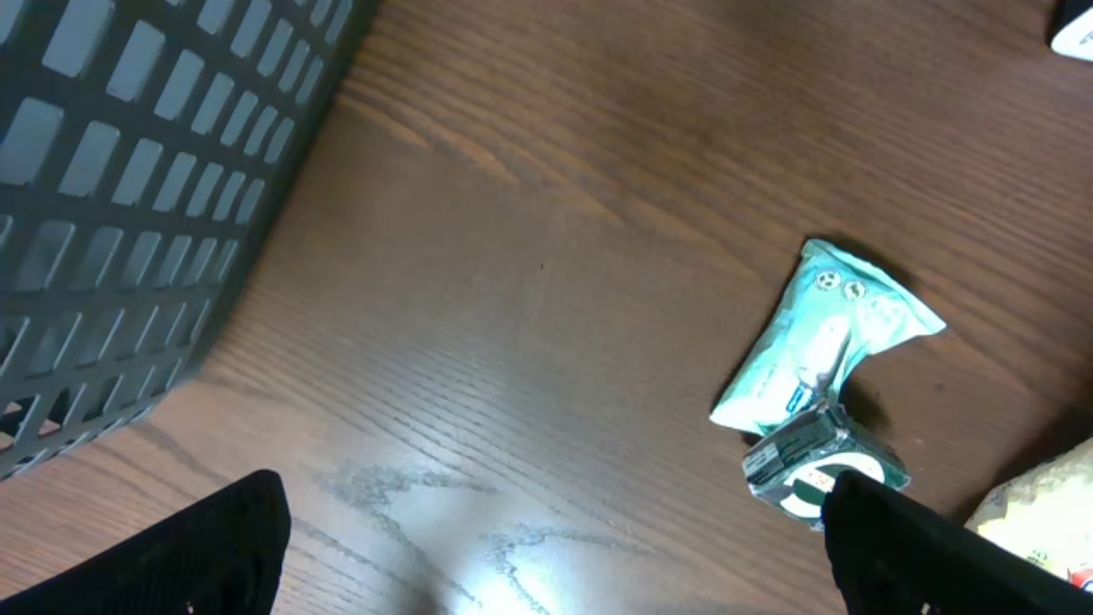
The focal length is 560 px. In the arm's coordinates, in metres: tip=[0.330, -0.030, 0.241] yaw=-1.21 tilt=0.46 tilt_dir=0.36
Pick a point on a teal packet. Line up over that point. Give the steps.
Teal packet: pixel (847, 315)
Going straight down, the gripper lands at: (548, 366)
Gap right in the image ≈ 0.168 m
Gap up in the image ≈ 0.034 m
Image right, in the arm's axes = (cos(yaw), sin(yaw)) = (cos(-1.21), sin(-1.21)) = (0.353, -0.936)
Image up, in the arm's axes = (-sin(yaw), cos(yaw)) = (0.936, 0.353)
Move = gap right × image right + gap up × image up = 0.168 × (0.353, -0.936) + 0.034 × (0.936, 0.353) = (0.091, -0.145) m
Target = tip + move = (0.330, -0.030) + (0.091, -0.145) = (0.421, -0.175) m
Distance to move = √(0.091² + (-0.145)²) = 0.171 m
Already lined up (within 0.02 m)? 0.171 ≥ 0.02, so no
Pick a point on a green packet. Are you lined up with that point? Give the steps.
Green packet: pixel (822, 445)
Going straight down, the gripper lands at: (548, 366)
Gap right in the image ≈ 0.144 m
Gap up in the image ≈ -0.035 m
Image right, in the arm's axes = (cos(yaw), sin(yaw)) = (cos(-1.21), sin(-1.21)) = (0.353, -0.936)
Image up, in the arm's axes = (-sin(yaw), cos(yaw)) = (0.936, 0.353)
Move = gap right × image right + gap up × image up = 0.144 × (0.353, -0.936) + (-0.035) × (0.936, 0.353) = (0.018, -0.147) m
Target = tip + move = (0.330, -0.030) + (0.018, -0.147) = (0.348, -0.177) m
Distance to move = √(0.018² + (-0.147)²) = 0.148 m
Lined up (within 0.02 m)? 0.148 ≥ 0.02, so no
